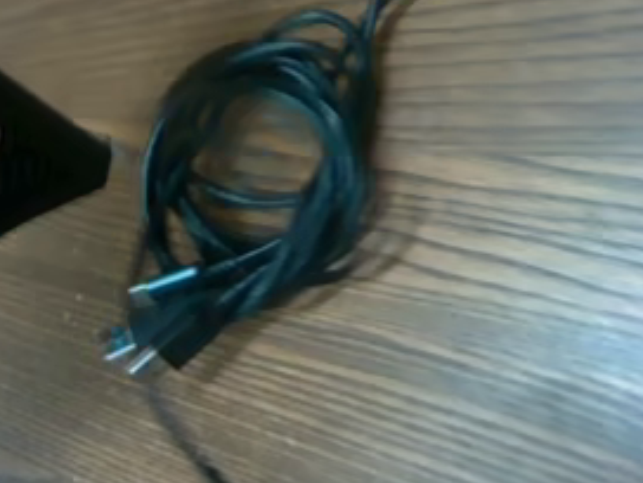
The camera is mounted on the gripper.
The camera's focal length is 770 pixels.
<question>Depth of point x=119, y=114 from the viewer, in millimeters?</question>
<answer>roughly 365 millimeters</answer>
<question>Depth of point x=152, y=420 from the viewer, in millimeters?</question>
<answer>roughly 326 millimeters</answer>
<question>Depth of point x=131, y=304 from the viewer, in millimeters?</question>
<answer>roughly 339 millimeters</answer>
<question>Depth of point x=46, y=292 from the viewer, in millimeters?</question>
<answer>roughly 367 millimeters</answer>
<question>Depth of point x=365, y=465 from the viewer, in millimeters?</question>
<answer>roughly 279 millimeters</answer>
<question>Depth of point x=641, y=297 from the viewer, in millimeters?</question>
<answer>roughly 245 millimeters</answer>
